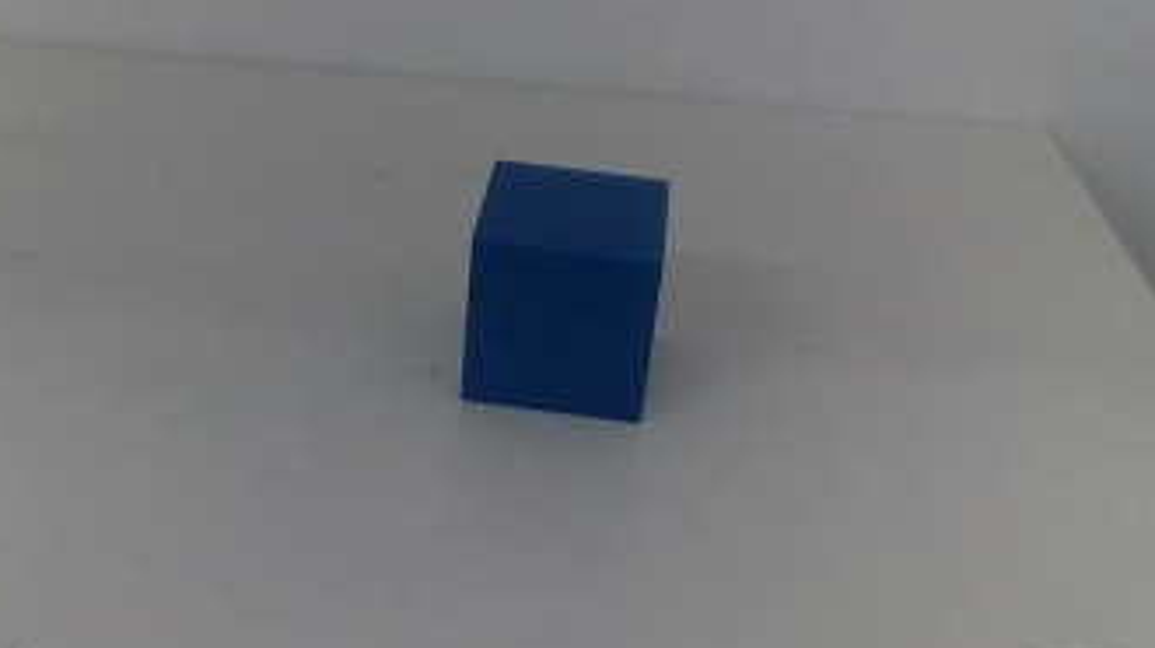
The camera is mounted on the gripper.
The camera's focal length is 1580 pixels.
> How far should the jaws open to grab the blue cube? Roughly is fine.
Roughly 51 mm.
